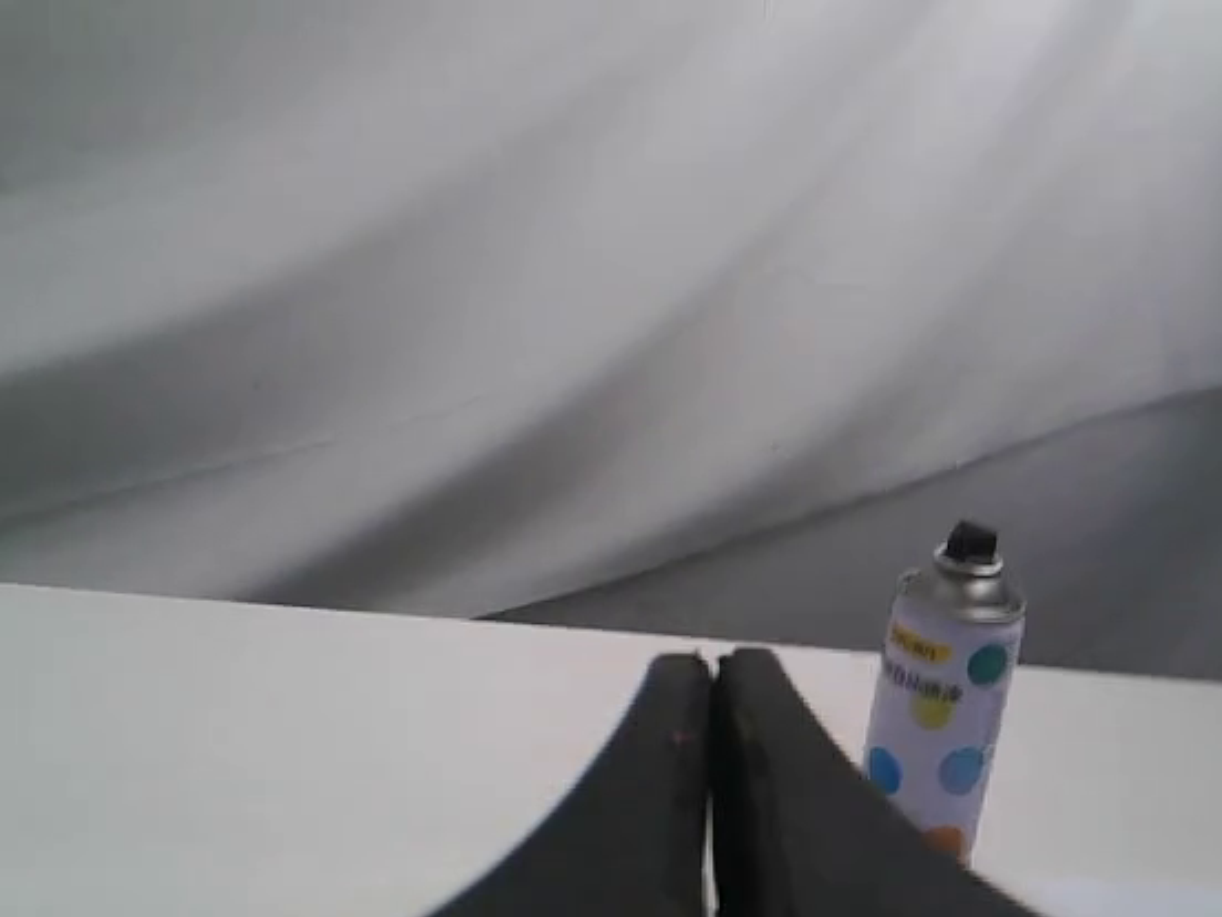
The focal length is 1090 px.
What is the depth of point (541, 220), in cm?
89.5
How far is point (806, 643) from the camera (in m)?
1.055
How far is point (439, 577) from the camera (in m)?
0.978
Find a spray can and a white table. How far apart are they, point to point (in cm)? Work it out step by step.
Spray can: at (950, 709), depth ≈ 48.9 cm
White table: at (268, 756), depth ≈ 54.2 cm
Difference across the image ≈ 32.7 cm
Depth difference = 54.2 − 48.9 = 5.3 cm
Total distance = √(difference across the image² + depth difference²) = √(32.7² + 5.3²) = 33.1 cm
